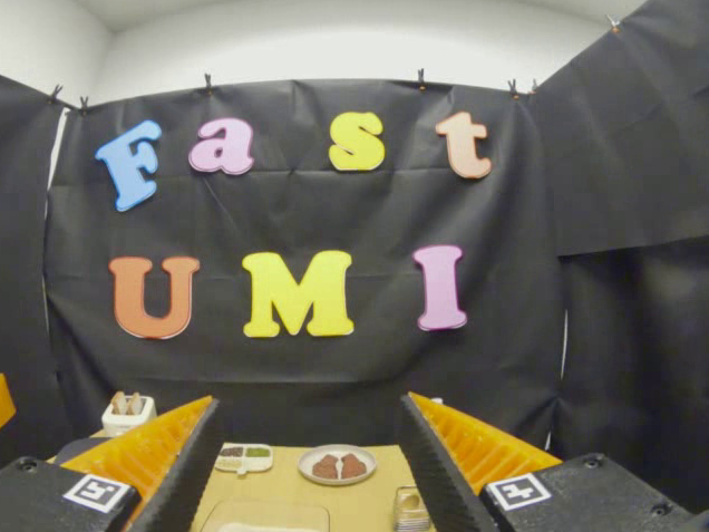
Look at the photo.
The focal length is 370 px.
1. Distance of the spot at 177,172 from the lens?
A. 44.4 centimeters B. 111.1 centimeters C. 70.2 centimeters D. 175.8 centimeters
B
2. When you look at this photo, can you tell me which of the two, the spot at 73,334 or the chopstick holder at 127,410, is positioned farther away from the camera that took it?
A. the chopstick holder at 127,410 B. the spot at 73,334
B
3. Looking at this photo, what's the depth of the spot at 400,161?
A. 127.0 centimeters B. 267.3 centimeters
A
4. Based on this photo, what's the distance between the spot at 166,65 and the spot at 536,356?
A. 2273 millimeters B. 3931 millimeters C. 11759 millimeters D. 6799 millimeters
A
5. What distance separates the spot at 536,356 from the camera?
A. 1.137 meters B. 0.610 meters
A
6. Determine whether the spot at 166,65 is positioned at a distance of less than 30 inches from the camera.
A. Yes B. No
B
